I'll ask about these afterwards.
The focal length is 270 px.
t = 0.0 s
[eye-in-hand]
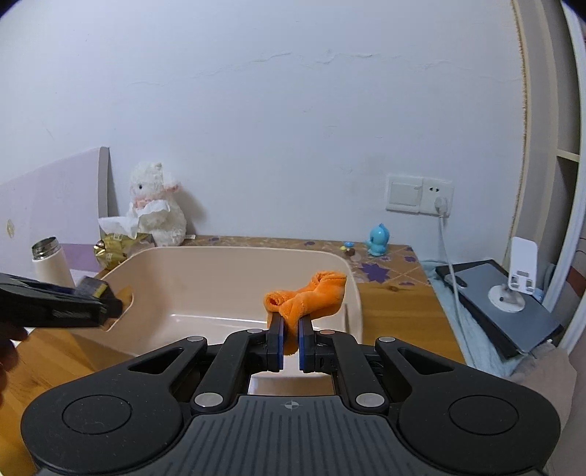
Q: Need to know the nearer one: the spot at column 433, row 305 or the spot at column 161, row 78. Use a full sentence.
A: The nearer to the camera, of the spot at column 433, row 305 and the spot at column 161, row 78, is the spot at column 433, row 305.
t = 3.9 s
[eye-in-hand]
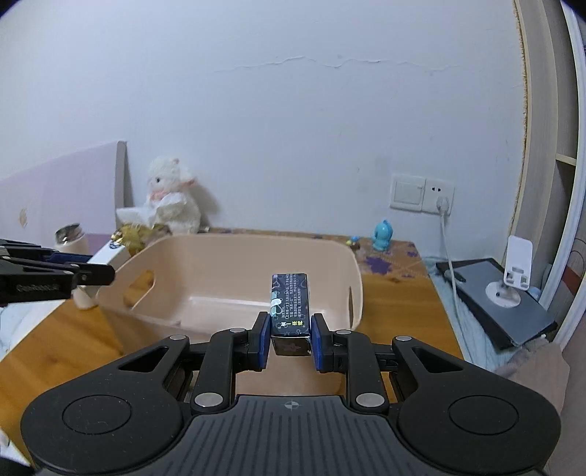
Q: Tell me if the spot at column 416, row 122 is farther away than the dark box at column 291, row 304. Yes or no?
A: Yes
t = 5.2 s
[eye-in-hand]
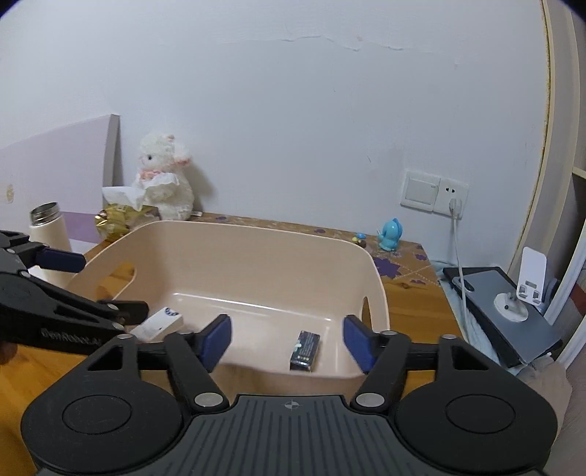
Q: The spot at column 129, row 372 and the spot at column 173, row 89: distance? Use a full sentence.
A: The spot at column 173, row 89 lies at a distance from the spot at column 129, row 372 of about 71.5 cm.
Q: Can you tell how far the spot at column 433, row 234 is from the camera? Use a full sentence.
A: The depth of the spot at column 433, row 234 is 62.9 cm.
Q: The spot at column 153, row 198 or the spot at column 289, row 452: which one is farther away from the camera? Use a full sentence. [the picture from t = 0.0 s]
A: Comparing how far the spot at column 153, row 198 and the spot at column 289, row 452 are from the camera, the farther is the spot at column 153, row 198.
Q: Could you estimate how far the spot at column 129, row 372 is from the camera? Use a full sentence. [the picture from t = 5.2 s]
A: From the lens, the spot at column 129, row 372 is about 6.1 cm away.
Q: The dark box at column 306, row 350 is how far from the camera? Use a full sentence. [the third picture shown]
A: Along the camera's viewing axis, the dark box at column 306, row 350 is 28.9 cm out.
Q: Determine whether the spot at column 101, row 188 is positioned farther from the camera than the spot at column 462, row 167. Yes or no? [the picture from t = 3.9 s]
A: Yes
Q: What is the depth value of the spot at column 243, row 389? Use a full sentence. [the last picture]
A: The camera depth at the spot at column 243, row 389 is 16.5 cm.
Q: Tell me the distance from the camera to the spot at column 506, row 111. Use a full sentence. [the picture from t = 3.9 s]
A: The estimated depth of the spot at column 506, row 111 from the camera is 47.7 cm.
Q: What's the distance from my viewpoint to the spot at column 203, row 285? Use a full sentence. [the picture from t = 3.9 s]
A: Looking through the camera, the spot at column 203, row 285 is about 43.8 cm away.
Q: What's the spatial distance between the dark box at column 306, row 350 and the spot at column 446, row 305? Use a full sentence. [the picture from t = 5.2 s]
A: The segment joining the dark box at column 306, row 350 and the spot at column 446, row 305 has a length of 28.4 cm.
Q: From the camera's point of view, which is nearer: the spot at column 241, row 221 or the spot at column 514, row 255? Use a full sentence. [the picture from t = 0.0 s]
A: Out of the spot at column 241, row 221 and the spot at column 514, row 255, closest to the camera is the spot at column 514, row 255.
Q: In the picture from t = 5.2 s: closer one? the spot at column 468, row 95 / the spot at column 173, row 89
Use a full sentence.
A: In the comparison between the spot at column 468, row 95 and the spot at column 173, row 89, the closer to the camera is the spot at column 468, row 95.
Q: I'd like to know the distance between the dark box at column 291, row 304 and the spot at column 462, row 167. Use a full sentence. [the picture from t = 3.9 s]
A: Going straight from the dark box at column 291, row 304 to the spot at column 462, row 167 covers 66.8 cm.
